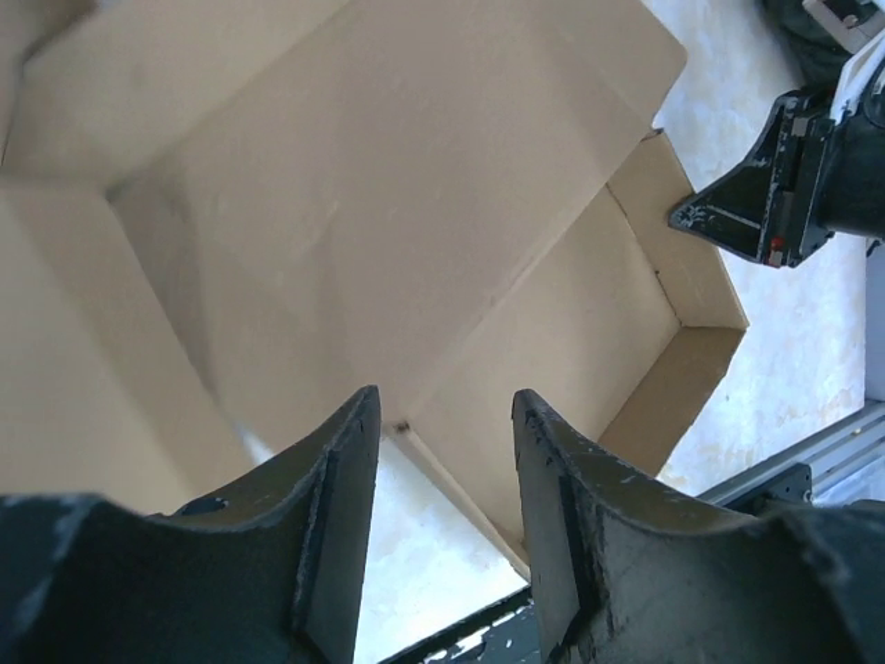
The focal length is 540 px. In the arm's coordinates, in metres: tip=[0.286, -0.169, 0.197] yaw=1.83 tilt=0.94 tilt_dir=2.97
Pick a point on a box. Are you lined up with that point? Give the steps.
Box: pixel (415, 206)
Spot straight below the gripper: (323, 363)
Error right in the picture ≈ 0.051 m
Error up in the picture ≈ 0.081 m
Picture right, in the arm's axes = (cos(yaw), sin(yaw)) = (cos(1.83), sin(1.83)) = (-0.256, 0.967)
Picture up, in the arm's axes = (-sin(yaw), cos(yaw)) = (-0.967, -0.256)
Move = error right * picture right + error up * picture up = 0.051 * (-0.256, 0.967) + 0.081 * (-0.967, -0.256) = (-0.091, 0.029) m
New position = tip + move = (0.286, -0.169) + (-0.091, 0.029) = (0.195, -0.140) m
Length of the move = sqrt((-0.091)^2 + 0.029^2) = 0.096 m
Lined up (within 0.02 m)? 0.096 >= 0.02, so no
